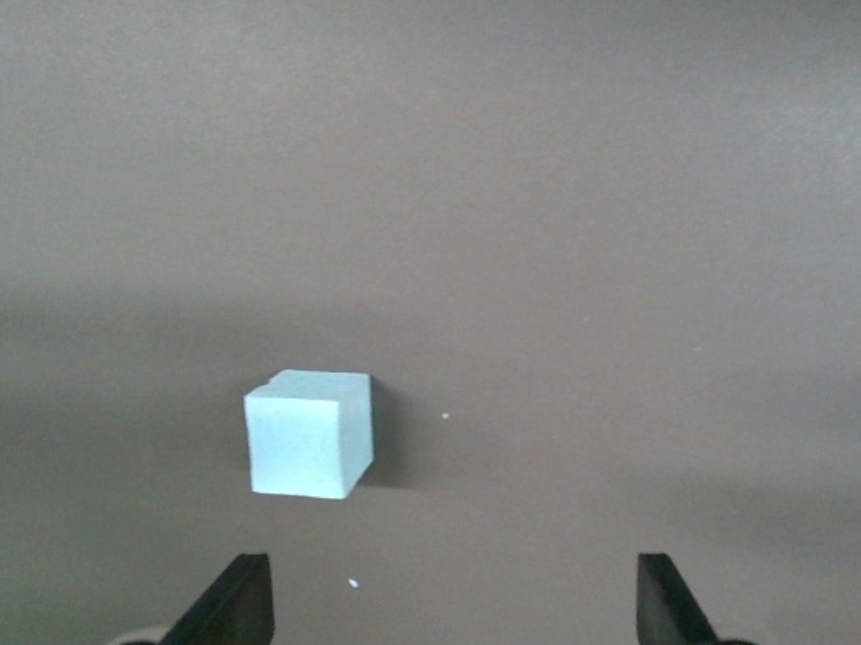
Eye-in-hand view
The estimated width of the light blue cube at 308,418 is 7.9 cm.
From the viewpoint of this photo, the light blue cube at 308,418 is 36.3 cm away.
